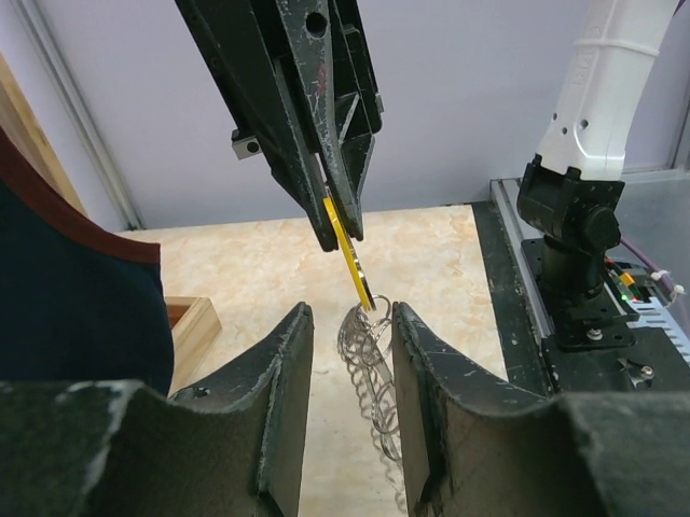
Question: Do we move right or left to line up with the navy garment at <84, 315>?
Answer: Left.

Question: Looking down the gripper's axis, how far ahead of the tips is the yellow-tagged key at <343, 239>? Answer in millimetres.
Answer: 20 mm.

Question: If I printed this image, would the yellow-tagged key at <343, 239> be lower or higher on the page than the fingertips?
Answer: Higher.

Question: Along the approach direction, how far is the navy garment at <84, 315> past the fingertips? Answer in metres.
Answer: 0.077 m.

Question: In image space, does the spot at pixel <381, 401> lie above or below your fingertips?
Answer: Below.

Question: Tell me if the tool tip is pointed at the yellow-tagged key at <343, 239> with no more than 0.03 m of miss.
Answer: Yes.

